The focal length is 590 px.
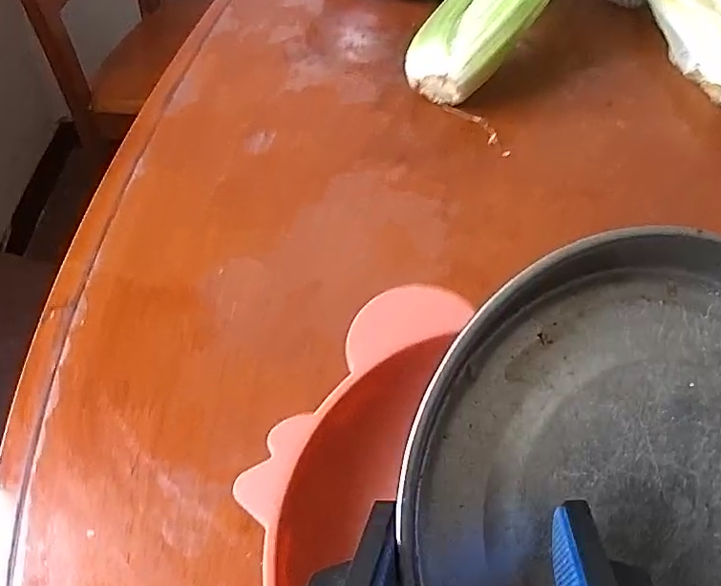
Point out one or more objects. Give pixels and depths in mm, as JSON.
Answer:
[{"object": "tub", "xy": [340, 512], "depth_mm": 179}, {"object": "plate", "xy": [673, 424], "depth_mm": 128}, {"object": "table", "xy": [588, 158], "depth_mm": 316}]

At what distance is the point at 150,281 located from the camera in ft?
0.84

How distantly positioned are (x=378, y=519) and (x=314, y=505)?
73mm

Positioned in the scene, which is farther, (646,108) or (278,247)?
(646,108)

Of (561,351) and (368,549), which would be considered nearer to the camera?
(368,549)

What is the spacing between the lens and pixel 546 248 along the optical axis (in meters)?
0.27

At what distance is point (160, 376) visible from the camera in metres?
0.23

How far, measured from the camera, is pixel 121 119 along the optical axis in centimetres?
91.6

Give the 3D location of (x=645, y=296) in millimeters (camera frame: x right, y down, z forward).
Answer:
(70, 0, 134)

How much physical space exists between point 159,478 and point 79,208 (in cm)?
121.9

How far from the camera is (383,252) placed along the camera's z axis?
0.27m

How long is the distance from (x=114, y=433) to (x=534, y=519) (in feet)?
0.54

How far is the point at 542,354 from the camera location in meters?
0.13

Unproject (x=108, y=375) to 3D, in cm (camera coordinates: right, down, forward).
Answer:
(-10.7, 3.1, 23.0)

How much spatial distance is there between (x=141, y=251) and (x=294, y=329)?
0.09m

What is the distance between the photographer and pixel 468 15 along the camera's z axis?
1.032ft

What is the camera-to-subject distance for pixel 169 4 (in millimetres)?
1084

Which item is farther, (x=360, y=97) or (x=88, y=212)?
(x=360, y=97)
